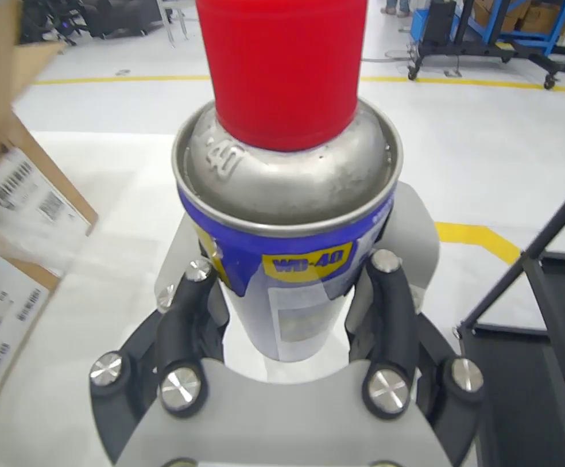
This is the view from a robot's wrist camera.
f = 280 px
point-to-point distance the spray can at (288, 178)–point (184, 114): 221.3 centimeters
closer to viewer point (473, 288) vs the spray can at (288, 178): The spray can at (288, 178)
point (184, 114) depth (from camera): 196.1 centimeters
